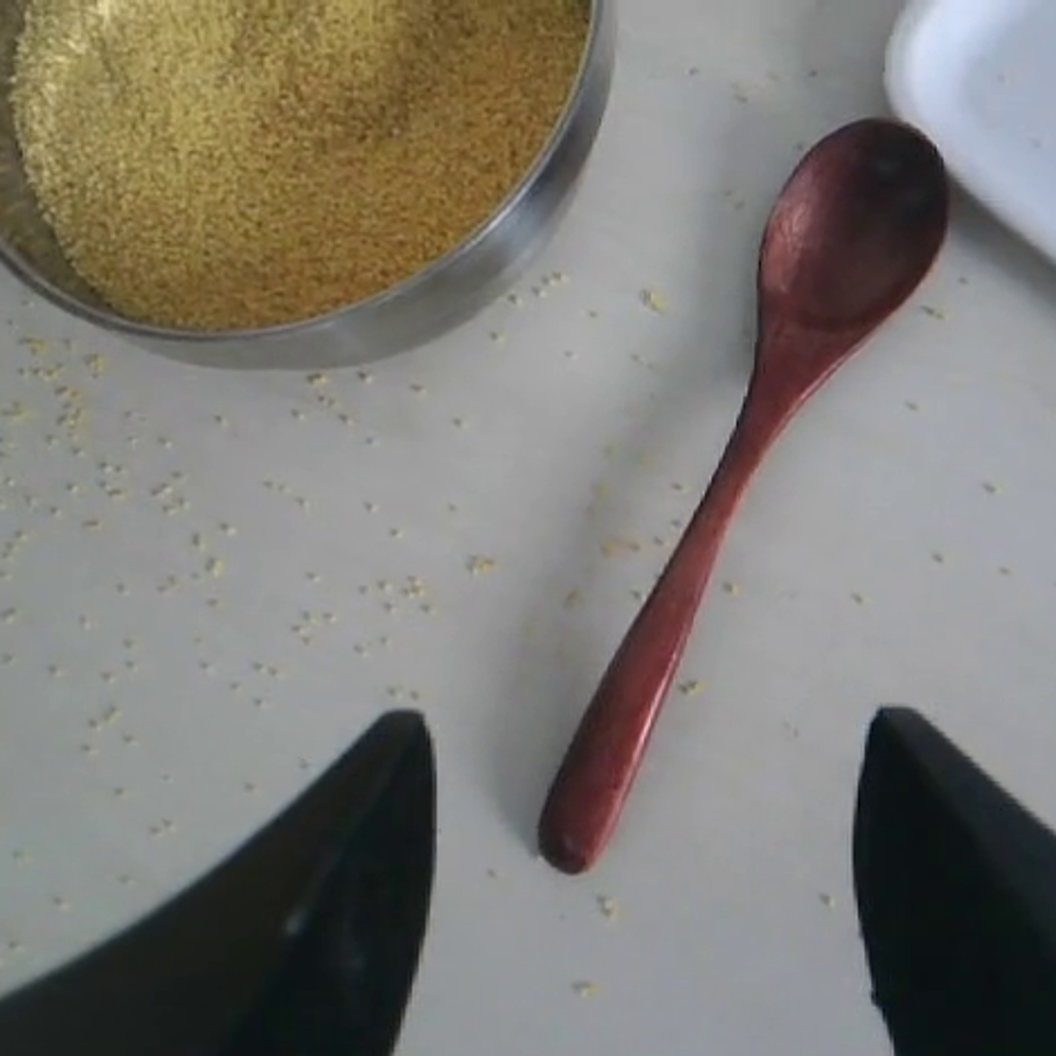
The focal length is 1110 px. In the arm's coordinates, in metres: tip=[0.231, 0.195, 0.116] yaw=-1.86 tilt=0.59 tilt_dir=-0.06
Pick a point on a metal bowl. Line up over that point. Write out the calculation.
Metal bowl: at (444, 293)
Going straight down, the gripper lands at: (724, 763)
Error right in the picture ≈ -0.052 m
Error up in the picture ≈ 0.090 m
Picture right, in the arm's axes = (cos(yaw), sin(yaw)) = (cos(-1.86), sin(-1.86)) = (-0.285, -0.958)
Picture up, in the arm's axes = (-sin(yaw), cos(yaw)) = (0.958, -0.285)
Move = error right · picture right + error up · picture up = -0.052 · (-0.285, -0.958) + 0.090 · (0.958, -0.285) = (0.101, 0.024) m
Goal = tip + move = (0.231, 0.195) + (0.101, 0.024) = (0.332, 0.219) m
Length of the move = √(0.101² + 0.024²) = 0.104 m
Lined up already (within 0.02 m)? 0.104 ≥ 0.02, so no
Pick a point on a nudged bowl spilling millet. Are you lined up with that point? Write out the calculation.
Nudged bowl spilling millet: at (244, 163)
Going straight down, the gripper lands at: (724, 763)
Error right in the picture ≈ -0.102 m
Error up in the picture ≈ 0.126 m
Picture right, in the arm's axes = (cos(yaw), sin(yaw)) = (cos(-1.86), sin(-1.86)) = (-0.285, -0.958)
Picture up, in the arm's axes = (-sin(yaw), cos(yaw)) = (0.958, -0.285)
Move = error right · picture right + error up · picture up = -0.102 · (-0.285, -0.958) + 0.126 · (0.958, -0.285) = (0.150, 0.062) m
Goal = tip + move = (0.231, 0.195) + (0.150, 0.062) = (0.381, 0.257) m
Length of the move = √(0.150² + 0.062²) = 0.162 m
Lined up (within 0.02 m)? 0.162 ≥ 0.02, so no
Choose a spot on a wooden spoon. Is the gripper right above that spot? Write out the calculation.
Wooden spoon: at (854, 230)
Going straight down, the gripper lands at: (724, 763)
Error right in the picture ≈ 0.030 m
Error up in the picture ≈ 0.121 m
Picture right, in the arm's axes = (cos(yaw), sin(yaw)) = (cos(-1.86), sin(-1.86)) = (-0.285, -0.958)
Picture up, in the arm's axes = (-sin(yaw), cos(yaw)) = (0.958, -0.285)
Move = error right · picture right + error up · picture up = 0.030 · (-0.285, -0.958) + 0.121 · (0.958, -0.285) = (0.107, -0.063) m
Goal = tip + move = (0.231, 0.195) + (0.107, -0.063) = (0.338, 0.132) m
Length of the move = √(0.107² + (-0.063)²) = 0.124 m
Lined up (within 0.02 m)? 0.124 ≥ 0.02, so no
